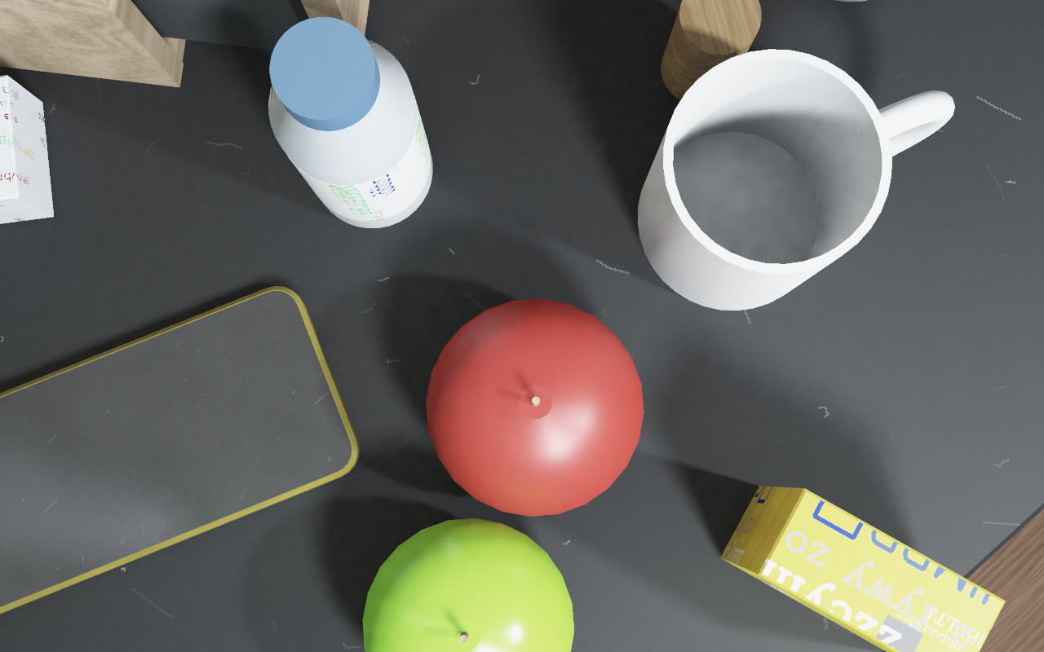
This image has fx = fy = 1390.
Prompt: Tell me the distance from the viewpoint to the bottle at pixel (349, 122).
Options: 10.0 inches | 15.8 inches | 24.8 inches
Response: 15.8 inches

Prompt: How much is the distance from the bottle at pixel (349, 122) to the box at pixel (859, 574)?
Options: 8.1 inches | 15.9 inches
Response: 8.1 inches

Prompt: Tell me the distance from the viewpoint to the cylinder at pixel (707, 39).
Options: 8.5 inches | 18.3 inches
Response: 18.3 inches

Prompt: Estimate the distance between the camera and the box at pixel (859, 574).
Options: 16.7 inches | 34.1 inches
Response: 16.7 inches

Prompt: What's the distance from my viewpoint to the mug at pixel (771, 175)?
Options: 40.4 inches | 79.7 inches | 20.4 inches
Response: 20.4 inches

Prompt: Depth to the surface at (487, 197), please.
Options: 37.3 inches | 20.6 inches
Response: 20.6 inches

